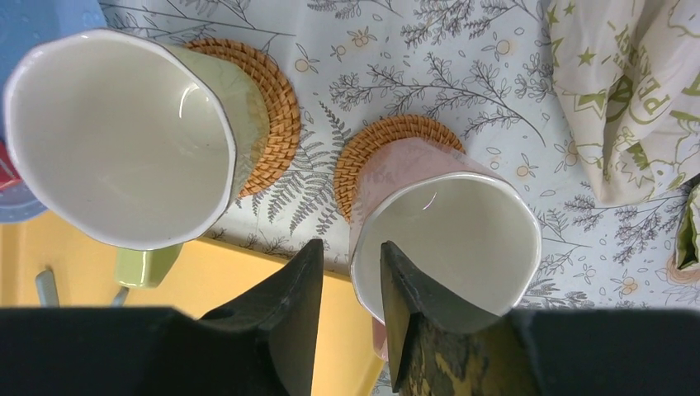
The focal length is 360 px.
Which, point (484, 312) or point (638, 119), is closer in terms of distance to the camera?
point (484, 312)

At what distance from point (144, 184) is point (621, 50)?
0.264m

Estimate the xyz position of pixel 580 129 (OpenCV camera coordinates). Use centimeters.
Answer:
(14.0, -4.5, 21.8)

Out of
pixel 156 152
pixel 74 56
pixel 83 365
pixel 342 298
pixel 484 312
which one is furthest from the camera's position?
pixel 342 298

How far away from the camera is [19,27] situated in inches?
8.65

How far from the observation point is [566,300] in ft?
1.014

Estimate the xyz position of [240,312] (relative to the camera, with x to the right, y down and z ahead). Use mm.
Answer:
(-23, 23, 73)

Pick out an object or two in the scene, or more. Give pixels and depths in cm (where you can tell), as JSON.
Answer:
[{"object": "pale green cup", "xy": [125, 132], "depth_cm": 17.3}, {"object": "matching coaster", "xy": [268, 100]}]

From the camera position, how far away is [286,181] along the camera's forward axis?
263mm

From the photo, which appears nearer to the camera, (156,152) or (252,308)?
(252,308)

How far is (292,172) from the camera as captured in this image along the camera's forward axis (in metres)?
0.261

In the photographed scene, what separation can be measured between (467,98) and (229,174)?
0.587 ft

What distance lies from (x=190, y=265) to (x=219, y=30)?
173 mm

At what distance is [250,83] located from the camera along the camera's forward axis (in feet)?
0.649

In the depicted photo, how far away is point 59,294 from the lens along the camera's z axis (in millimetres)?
285

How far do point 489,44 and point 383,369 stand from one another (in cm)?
28.0

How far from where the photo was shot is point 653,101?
0.194 meters

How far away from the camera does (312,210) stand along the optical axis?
0.271 meters
